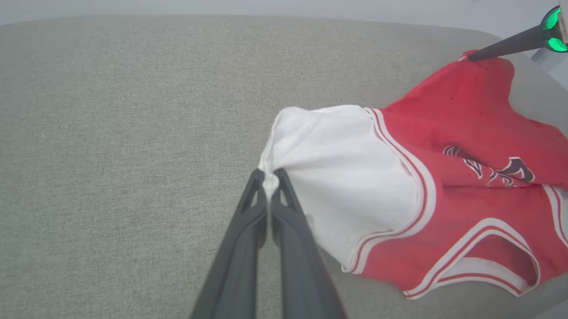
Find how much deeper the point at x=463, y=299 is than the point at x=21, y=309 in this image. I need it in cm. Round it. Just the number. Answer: 6
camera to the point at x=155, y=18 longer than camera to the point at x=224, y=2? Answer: nope
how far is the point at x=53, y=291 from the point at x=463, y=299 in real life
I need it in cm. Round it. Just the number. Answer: 34
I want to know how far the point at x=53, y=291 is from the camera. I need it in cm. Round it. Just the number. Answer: 17
